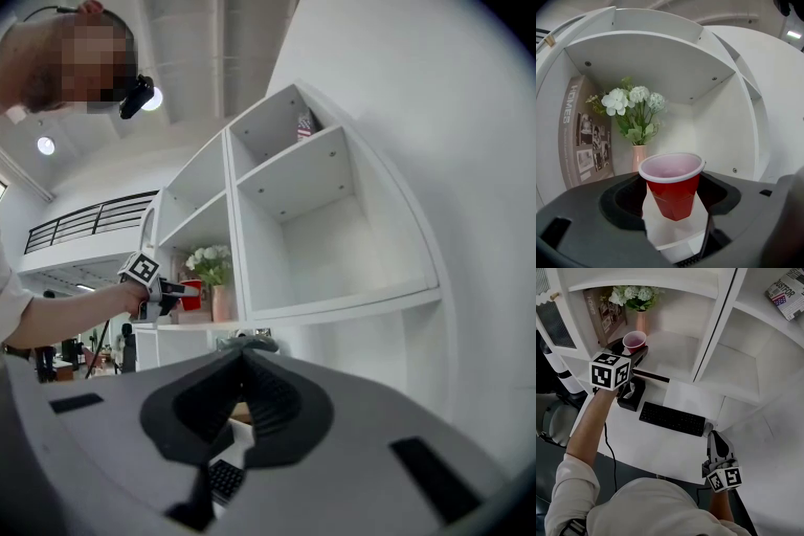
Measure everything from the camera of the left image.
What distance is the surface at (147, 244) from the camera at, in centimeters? 51.3 centimeters
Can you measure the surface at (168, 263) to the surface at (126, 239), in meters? 2.274 meters
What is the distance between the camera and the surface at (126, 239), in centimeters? 186.2 centimeters
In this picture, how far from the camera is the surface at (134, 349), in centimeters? 137.3 centimeters
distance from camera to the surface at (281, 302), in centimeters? 38.0 centimeters
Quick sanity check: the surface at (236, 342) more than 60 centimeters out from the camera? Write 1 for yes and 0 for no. 1
